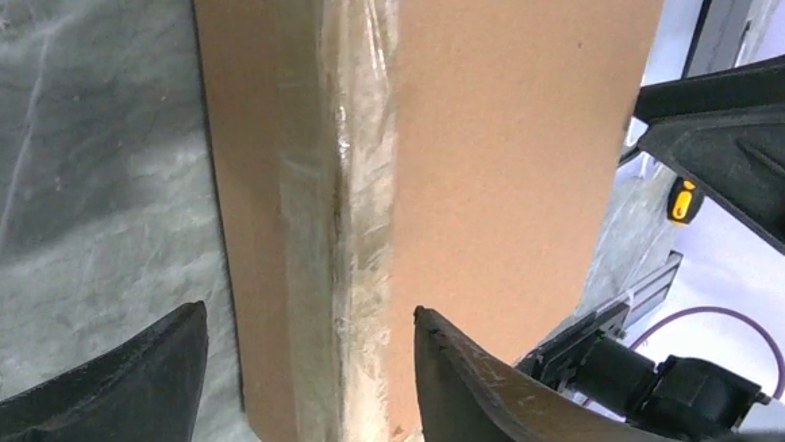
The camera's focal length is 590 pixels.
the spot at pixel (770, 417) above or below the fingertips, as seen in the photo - below
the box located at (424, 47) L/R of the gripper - right
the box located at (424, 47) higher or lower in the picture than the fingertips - higher
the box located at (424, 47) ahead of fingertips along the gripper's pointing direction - 4.9 cm
